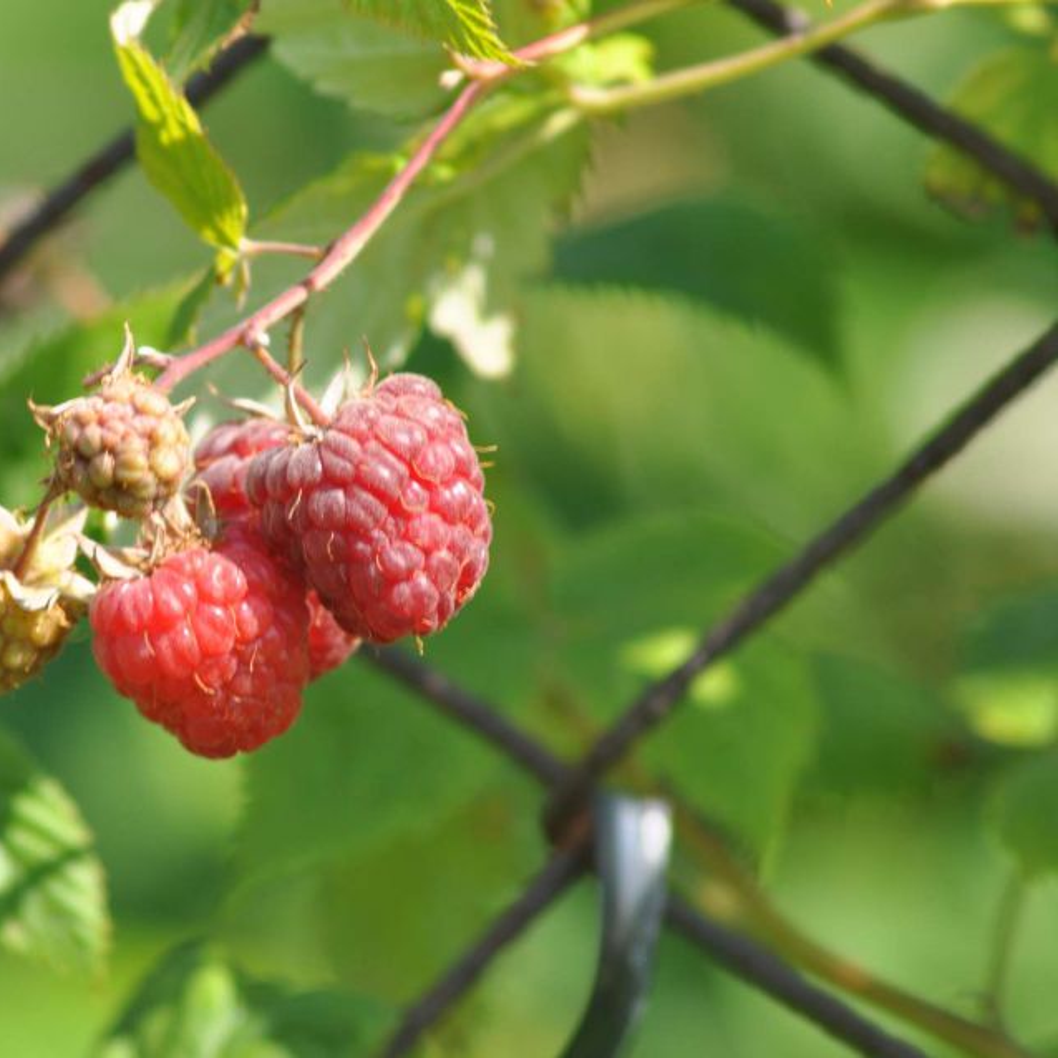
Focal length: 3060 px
width of the raspberry seen at x=382, y=511 ... 1.9 centimeters
distance between the raspberry cluster seen at x=224, y=572 and the raspberry seen at x=382, y=511 ... 1.4 centimeters
